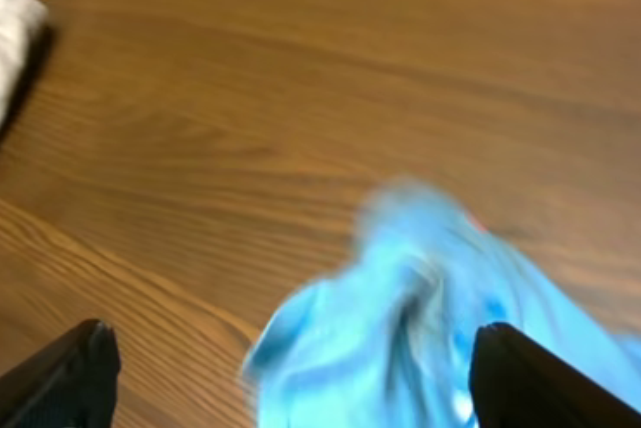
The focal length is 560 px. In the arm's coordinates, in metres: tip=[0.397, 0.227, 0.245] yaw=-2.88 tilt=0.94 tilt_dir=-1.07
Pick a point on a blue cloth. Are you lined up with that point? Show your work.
Blue cloth: at (357, 364)
Where the gripper would land, going straight down: (430, 407)
Offset right in the image ≈ -0.037 m
Offset up in the image ≈ 0.021 m
Image right, in the arm's axes = (cos(yaw), sin(yaw)) = (cos(-2.88), sin(-2.88)) = (-0.966, -0.259)
Image up, in the arm's axes = (-sin(yaw), cos(yaw)) = (0.259, -0.966)
Move = offset right * image right + offset up * image up = -0.037 * (-0.966, -0.259) + 0.021 * (0.259, -0.966) = (0.041, -0.011) m
New position = tip + move = (0.397, 0.227) + (0.041, -0.011) = (0.438, 0.216) m
Distance to move = sqrt(0.041^2 + (-0.011)^2) = 0.042 m
Lined up (within 0.02 m)? 0.042 >= 0.02, so no
